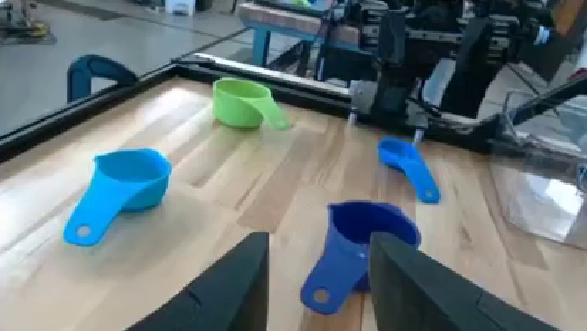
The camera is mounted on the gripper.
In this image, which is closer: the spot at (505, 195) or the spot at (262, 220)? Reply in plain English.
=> The spot at (262, 220) is closer.
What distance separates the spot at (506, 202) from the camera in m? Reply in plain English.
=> Its depth is about 0.553 metres.
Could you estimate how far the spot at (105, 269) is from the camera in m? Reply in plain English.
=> The depth is 0.340 metres.
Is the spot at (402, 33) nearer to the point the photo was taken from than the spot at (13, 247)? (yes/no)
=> No
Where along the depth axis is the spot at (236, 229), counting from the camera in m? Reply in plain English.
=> I'd say 0.420 metres.
